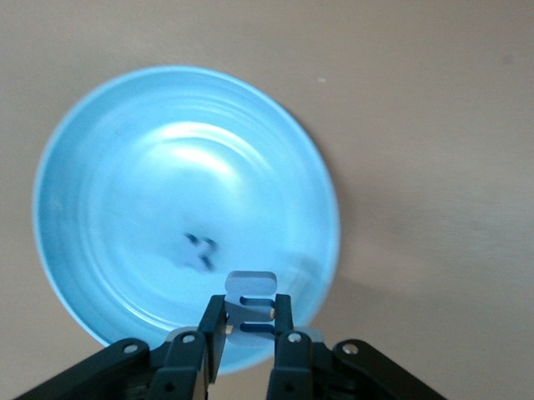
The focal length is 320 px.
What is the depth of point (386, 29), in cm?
19.9
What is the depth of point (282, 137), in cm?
19.6
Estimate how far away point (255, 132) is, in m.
0.20
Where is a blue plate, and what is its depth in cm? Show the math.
Pixel: (178, 179)
Endpoints: (34, 225), (330, 180)
Size in pixels = √((330 − 34)² + (225 − 180)²) = 299 px
Actual size ≈ 19.4 cm
Distance = focal length × actual size / size in pixels = 320 × 19.4 / 299 = 20.8 cm
